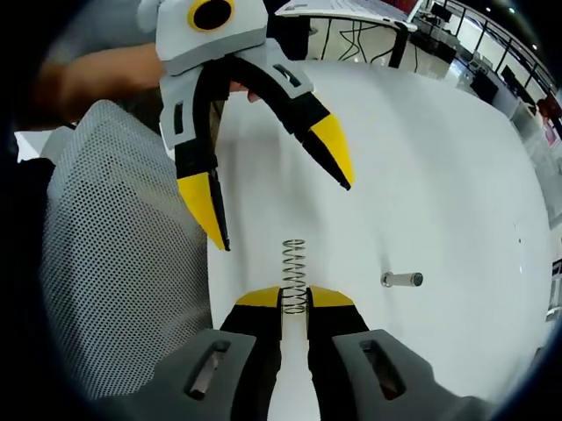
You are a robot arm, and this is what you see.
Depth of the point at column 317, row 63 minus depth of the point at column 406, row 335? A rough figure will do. 19 cm
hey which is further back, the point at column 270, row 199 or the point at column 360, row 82 the point at column 360, row 82
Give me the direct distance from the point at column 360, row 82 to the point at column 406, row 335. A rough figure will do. 43 cm
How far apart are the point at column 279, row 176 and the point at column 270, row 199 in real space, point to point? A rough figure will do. 3 cm
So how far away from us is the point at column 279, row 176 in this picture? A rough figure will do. 22 cm
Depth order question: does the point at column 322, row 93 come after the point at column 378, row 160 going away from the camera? yes
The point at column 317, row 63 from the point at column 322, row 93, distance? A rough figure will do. 14 cm
